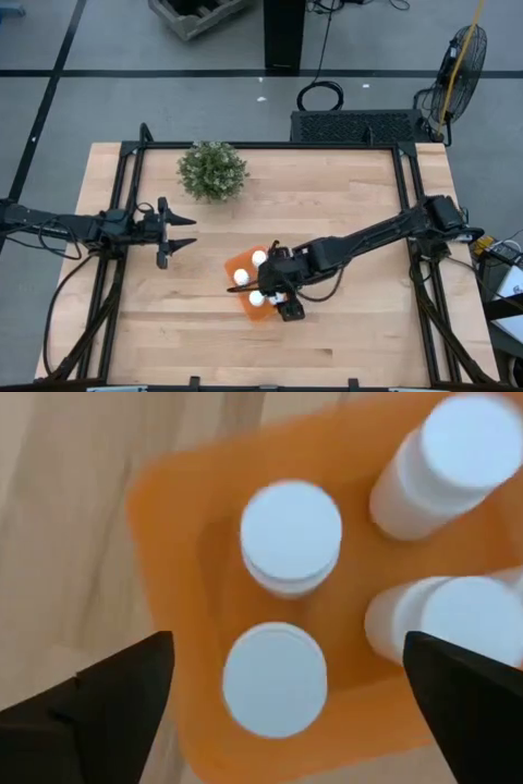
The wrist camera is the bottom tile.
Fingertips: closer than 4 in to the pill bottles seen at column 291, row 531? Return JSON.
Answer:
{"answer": true}
